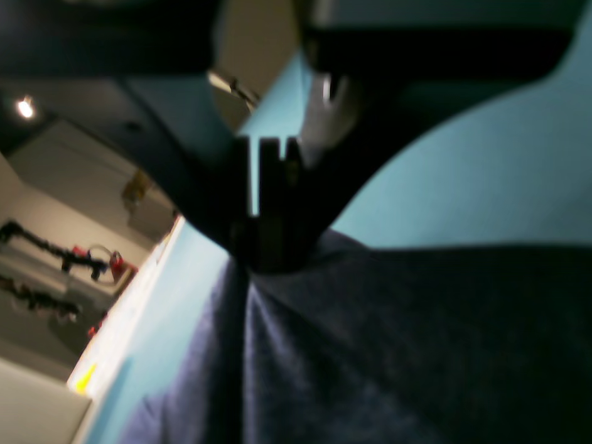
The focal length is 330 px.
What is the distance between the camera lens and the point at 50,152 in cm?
357.5

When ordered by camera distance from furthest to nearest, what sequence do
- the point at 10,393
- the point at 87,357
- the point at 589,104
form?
the point at 87,357 → the point at 10,393 → the point at 589,104

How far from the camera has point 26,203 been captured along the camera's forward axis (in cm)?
320.0

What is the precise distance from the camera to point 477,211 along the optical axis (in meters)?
0.126

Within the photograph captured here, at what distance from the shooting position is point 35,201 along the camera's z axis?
327.1 centimetres

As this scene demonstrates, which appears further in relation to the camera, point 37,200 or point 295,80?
point 37,200

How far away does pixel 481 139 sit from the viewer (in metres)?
0.145

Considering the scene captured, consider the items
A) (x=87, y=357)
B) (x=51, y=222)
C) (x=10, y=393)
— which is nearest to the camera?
(x=10, y=393)

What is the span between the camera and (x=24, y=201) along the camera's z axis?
10.493 ft

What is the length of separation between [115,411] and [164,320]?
11.3 centimetres

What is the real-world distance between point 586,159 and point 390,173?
0.275ft

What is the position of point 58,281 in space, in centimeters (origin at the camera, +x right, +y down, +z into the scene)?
(-112.3, 28.3, 147.8)

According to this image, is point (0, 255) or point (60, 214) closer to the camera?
point (0, 255)

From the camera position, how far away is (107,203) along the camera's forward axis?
3686 mm

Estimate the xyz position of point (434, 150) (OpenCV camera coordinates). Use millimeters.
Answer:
(64, -34, 165)

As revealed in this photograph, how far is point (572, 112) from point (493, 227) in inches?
1.75

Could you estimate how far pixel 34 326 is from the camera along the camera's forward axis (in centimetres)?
280.0

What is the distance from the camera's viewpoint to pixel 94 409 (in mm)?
514

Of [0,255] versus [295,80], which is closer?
[295,80]

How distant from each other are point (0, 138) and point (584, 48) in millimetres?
4490

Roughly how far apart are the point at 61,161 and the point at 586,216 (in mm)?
4529

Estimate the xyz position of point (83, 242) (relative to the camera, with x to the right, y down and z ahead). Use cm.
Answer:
(-228.2, 21.5, 336.1)

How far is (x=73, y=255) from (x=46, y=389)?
1241 mm
